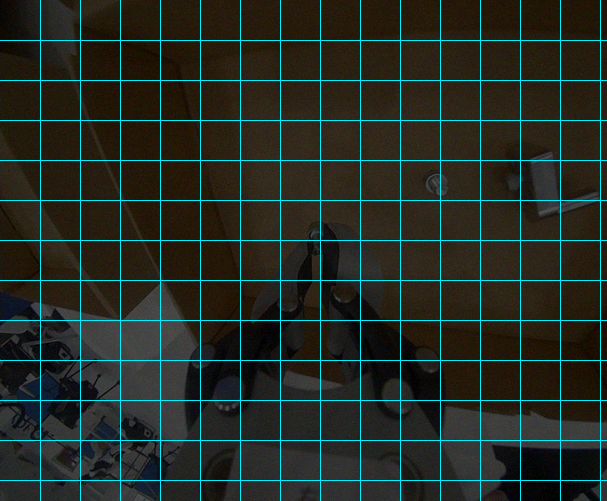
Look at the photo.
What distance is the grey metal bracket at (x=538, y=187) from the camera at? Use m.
Approximately 0.108 m.
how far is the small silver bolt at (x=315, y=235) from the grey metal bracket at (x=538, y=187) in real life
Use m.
Approximately 0.112 m.
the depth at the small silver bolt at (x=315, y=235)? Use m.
Approximately 0.123 m.
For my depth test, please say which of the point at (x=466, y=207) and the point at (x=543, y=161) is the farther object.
The point at (x=466, y=207).
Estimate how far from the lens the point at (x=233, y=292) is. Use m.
Approximately 0.214 m.
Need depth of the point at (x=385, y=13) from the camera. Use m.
Approximately 0.095 m.
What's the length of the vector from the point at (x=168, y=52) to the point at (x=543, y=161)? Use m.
Approximately 0.204 m.
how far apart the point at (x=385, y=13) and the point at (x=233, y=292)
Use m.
Approximately 0.219 m.
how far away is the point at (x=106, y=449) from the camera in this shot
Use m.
Approximately 2.333 m.
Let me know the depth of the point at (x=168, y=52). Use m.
Approximately 0.121 m.
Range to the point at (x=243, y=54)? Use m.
Approximately 0.130 m.
